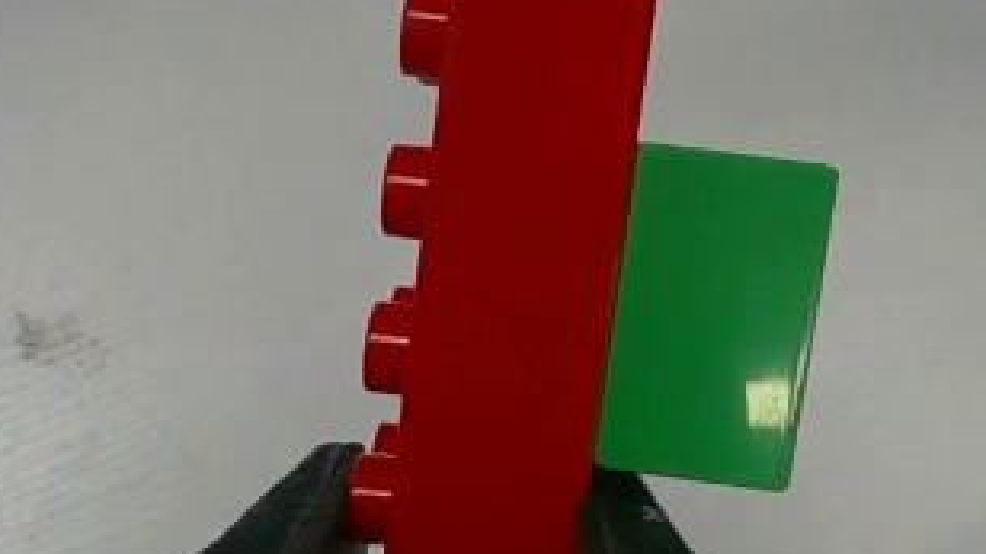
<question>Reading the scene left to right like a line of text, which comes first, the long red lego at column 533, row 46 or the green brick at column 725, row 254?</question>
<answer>the long red lego</answer>
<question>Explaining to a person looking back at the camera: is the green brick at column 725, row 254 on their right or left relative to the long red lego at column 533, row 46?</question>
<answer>left</answer>
